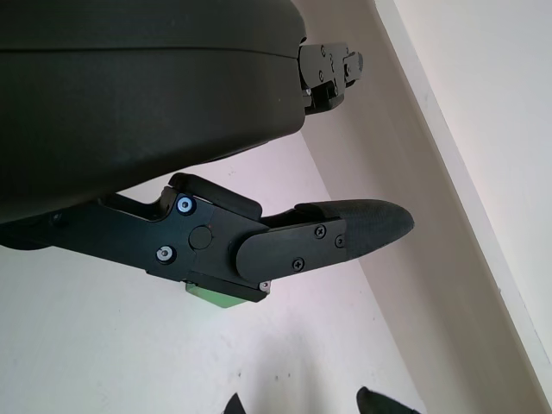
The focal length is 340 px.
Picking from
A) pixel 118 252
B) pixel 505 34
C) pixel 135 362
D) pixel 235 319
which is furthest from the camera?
pixel 505 34

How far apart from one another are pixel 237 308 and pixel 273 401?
0.275 feet

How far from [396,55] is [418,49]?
0.040 meters

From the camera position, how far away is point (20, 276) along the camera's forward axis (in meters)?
0.166

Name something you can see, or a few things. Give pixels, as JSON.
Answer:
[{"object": "green block", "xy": [210, 295]}]

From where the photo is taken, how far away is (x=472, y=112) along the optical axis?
0.550 m

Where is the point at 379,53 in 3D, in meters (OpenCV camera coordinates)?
(0.173, -0.250, 0.556)

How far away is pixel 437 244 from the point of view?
1.950ft

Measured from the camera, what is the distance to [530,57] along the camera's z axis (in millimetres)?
518

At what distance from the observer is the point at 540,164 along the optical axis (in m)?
0.540

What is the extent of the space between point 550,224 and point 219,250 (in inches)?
25.95

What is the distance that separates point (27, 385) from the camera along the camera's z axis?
152 millimetres

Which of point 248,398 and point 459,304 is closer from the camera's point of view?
point 248,398

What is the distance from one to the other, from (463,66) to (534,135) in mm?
157

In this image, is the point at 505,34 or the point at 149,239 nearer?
the point at 149,239

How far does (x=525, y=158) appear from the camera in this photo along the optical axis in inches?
21.39

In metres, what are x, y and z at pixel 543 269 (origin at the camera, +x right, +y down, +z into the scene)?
(0.453, 0.111, 0.565)

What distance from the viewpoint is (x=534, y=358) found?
0.572 m
